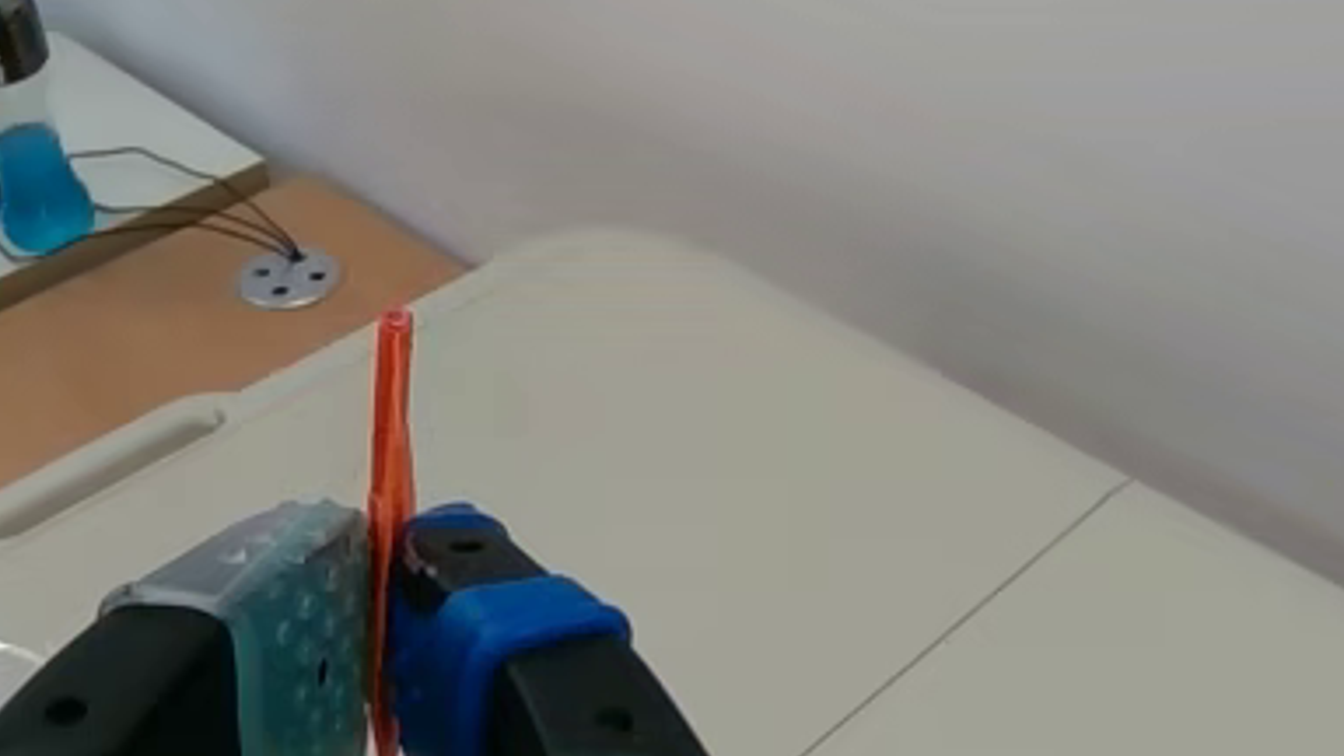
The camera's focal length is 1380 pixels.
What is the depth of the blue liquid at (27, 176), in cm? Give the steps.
True size ≈ 8.9 cm
Edge pixels: (5, 131), (61, 243)
Apparent size = √((61 - 5)² + (243 - 131)²) = 125 px
Distance = focal length · true size / apparent size = 1380 · 8.9 / 125 = 98.3 cm
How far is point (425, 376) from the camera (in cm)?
55.3
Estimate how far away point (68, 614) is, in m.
0.470
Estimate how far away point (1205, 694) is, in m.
0.418
